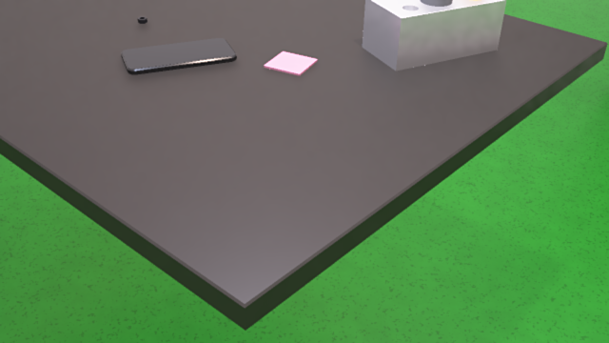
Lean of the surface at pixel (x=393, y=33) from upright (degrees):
0°
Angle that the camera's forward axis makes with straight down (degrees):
57°
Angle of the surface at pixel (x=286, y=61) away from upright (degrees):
90°
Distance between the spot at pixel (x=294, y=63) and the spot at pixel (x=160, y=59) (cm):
18.5 cm
